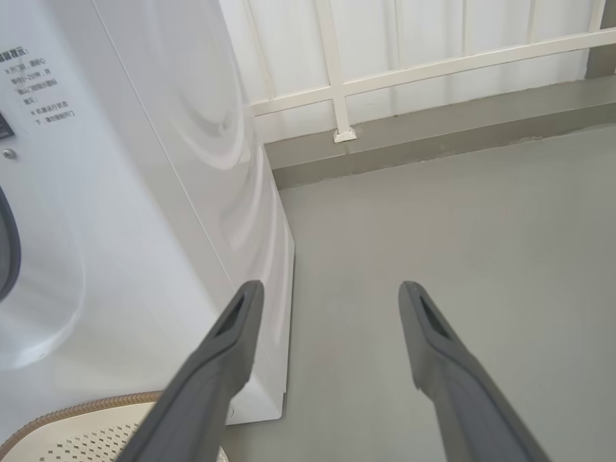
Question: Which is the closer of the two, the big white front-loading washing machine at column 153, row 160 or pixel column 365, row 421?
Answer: big white front-loading washing machine at column 153, row 160

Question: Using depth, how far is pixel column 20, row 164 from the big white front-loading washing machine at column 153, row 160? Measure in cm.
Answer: 10.1

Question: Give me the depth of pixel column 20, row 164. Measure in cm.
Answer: 27.1

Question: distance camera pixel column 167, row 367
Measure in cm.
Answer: 39.0

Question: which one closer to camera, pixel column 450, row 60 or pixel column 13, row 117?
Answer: pixel column 13, row 117

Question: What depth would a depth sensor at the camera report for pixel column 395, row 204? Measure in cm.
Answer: 91.2

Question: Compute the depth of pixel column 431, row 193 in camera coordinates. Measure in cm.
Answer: 91.5

